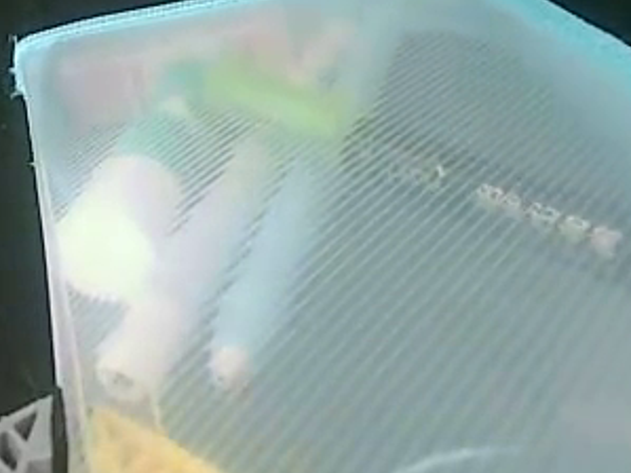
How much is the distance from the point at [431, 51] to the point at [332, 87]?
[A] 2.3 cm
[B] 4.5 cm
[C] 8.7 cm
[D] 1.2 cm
A

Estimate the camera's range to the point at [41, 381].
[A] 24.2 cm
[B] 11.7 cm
A

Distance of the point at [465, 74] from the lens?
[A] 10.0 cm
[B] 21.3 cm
B

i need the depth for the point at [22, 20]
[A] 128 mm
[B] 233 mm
B

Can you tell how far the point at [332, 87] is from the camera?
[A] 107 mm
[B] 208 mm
B

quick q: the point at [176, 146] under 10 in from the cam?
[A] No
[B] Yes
B

